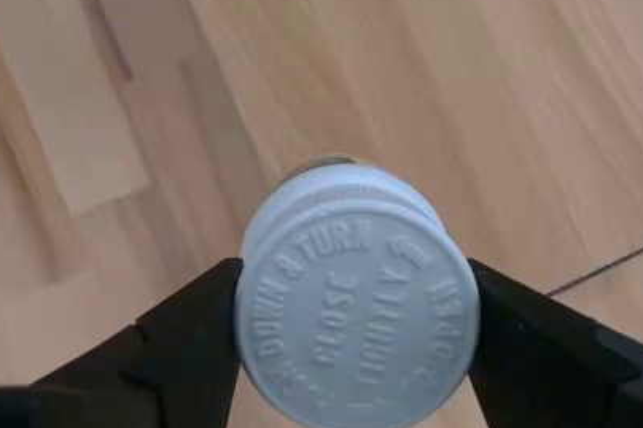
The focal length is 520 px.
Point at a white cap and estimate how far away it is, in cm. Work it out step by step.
Position in the image: (357, 299)
Edges: (236, 300), (478, 300)
Span in the image = 478 - 236 = 242 px
Real span ≈ 4.2 cm
Depth = focal length · real span / span in the image = 520 · 4.2 / 242 = 9.0 cm
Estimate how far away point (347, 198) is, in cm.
8.8
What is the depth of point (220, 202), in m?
0.250
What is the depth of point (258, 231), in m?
0.098
